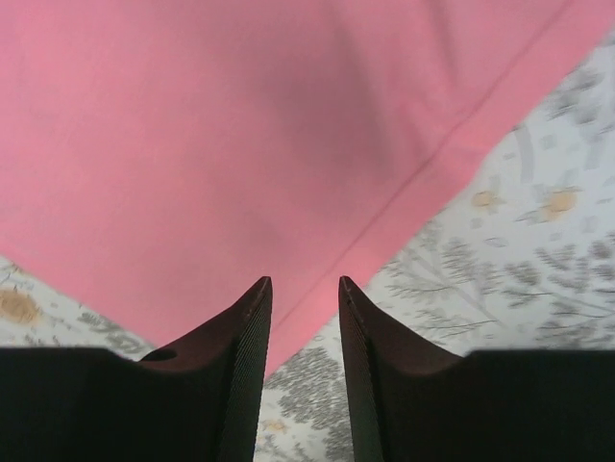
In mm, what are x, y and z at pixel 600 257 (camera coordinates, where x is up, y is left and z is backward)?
(-13, -172, -220)

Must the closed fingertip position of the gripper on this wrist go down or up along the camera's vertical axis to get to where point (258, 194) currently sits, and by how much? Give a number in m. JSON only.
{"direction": "up", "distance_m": 0.042}

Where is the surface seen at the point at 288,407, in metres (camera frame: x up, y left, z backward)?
(-0.130, 0.014, -0.283)

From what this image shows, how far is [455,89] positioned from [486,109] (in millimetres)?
19

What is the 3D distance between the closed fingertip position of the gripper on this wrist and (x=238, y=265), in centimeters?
9.1

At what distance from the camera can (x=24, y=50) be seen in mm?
182

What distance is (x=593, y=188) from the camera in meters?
0.202

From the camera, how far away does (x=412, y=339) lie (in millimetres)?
86

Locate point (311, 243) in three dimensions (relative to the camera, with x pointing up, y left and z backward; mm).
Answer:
(-5, -2, -223)

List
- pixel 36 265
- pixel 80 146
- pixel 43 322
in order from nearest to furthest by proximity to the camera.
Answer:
pixel 80 146 < pixel 36 265 < pixel 43 322

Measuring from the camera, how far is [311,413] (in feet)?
0.935

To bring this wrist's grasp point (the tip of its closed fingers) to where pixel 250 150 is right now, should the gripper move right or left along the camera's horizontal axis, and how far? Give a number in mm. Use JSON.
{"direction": "left", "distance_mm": 29}

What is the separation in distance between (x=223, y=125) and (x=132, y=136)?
5.0 centimetres

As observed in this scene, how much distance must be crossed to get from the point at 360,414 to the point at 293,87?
154mm

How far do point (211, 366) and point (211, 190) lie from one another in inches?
6.23

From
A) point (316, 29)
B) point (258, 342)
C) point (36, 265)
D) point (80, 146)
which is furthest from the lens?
point (36, 265)

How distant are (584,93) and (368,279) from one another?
146mm

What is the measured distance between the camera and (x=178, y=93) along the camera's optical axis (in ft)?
0.619

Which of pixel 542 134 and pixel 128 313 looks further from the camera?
pixel 128 313

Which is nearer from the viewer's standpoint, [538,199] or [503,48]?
[503,48]

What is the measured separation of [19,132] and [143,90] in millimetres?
75

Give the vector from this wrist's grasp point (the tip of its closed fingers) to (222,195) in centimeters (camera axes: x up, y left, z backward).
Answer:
(4.1, 4.6, -6.2)

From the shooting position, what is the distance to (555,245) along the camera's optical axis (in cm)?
21.8

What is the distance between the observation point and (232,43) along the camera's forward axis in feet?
0.584

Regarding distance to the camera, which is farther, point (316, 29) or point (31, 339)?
point (31, 339)

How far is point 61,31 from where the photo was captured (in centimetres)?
17.8

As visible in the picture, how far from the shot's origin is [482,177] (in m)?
0.202
